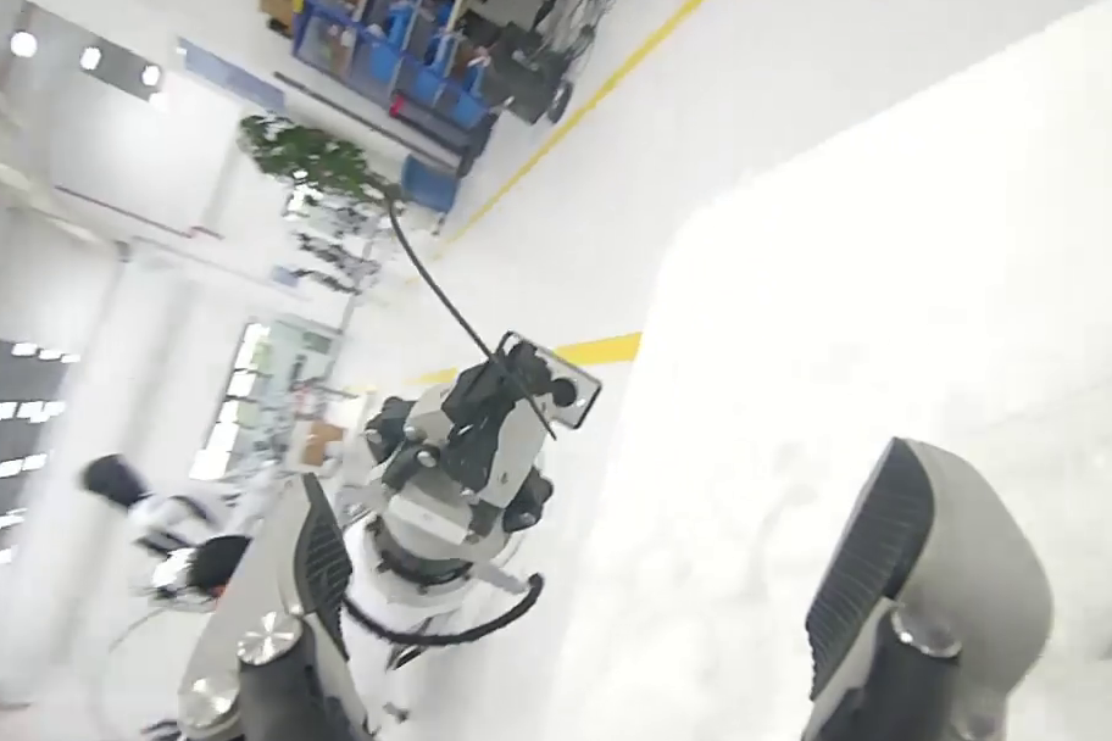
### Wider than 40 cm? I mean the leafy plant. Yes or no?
yes

